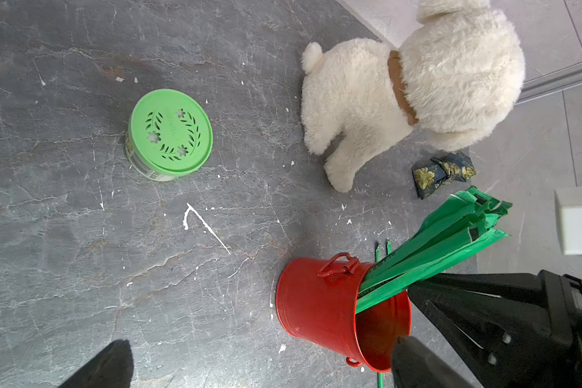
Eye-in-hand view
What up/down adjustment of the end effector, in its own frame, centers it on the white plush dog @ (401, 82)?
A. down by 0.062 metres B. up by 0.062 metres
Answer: B
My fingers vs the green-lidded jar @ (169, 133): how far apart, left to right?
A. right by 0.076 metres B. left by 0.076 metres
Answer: B
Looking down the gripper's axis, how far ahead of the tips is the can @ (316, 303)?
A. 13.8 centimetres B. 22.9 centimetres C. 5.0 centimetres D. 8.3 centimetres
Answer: A
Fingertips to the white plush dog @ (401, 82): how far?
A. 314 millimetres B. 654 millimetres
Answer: A
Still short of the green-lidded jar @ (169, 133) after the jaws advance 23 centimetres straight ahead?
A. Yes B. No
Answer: B
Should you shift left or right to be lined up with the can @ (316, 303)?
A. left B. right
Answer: B
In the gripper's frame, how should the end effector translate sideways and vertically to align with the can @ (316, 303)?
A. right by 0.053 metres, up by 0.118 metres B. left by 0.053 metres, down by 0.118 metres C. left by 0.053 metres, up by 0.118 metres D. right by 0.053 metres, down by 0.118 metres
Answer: D
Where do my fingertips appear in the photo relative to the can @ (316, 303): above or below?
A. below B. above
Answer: A
